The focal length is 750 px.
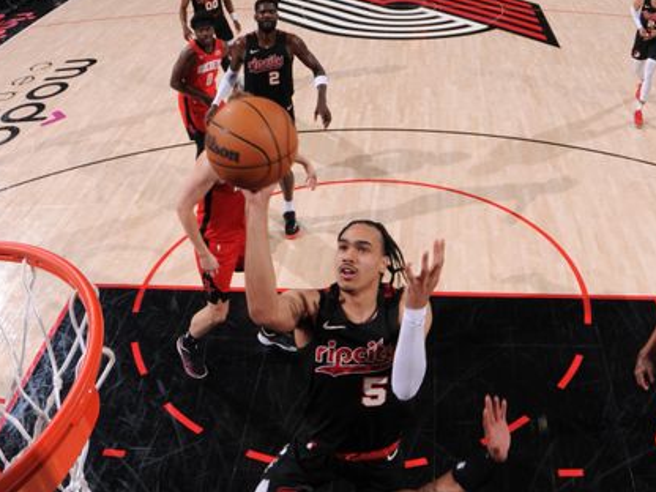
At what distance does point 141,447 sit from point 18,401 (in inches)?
39.8

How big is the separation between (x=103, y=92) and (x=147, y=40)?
87.9 inches

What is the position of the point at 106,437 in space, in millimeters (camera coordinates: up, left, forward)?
(-1196, 1365, 4734)

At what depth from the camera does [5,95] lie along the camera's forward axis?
33.2 ft

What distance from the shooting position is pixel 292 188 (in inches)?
254

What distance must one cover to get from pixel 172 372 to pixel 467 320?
213 cm

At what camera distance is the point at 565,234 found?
648 cm

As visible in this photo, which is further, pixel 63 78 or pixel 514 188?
pixel 63 78

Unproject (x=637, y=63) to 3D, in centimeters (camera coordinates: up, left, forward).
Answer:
(225, -383, 903)

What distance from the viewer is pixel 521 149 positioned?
26.4 feet

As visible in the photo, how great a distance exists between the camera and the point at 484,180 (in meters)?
7.42

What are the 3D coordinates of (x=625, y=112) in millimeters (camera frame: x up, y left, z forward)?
(1606, -3593, 8810)

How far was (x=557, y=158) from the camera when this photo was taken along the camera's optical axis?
25.5 feet

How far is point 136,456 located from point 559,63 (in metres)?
8.23

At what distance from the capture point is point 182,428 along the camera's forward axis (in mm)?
4749

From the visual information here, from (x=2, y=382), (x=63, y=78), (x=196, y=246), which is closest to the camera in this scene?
(x=196, y=246)

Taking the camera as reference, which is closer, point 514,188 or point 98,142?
point 514,188

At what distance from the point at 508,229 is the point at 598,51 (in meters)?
5.58

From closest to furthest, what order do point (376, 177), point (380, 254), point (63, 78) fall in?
point (380, 254) → point (376, 177) → point (63, 78)

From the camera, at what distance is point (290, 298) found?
308 centimetres

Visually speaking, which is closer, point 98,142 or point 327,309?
point 327,309

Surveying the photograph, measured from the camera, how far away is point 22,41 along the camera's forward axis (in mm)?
12211

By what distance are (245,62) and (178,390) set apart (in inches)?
106
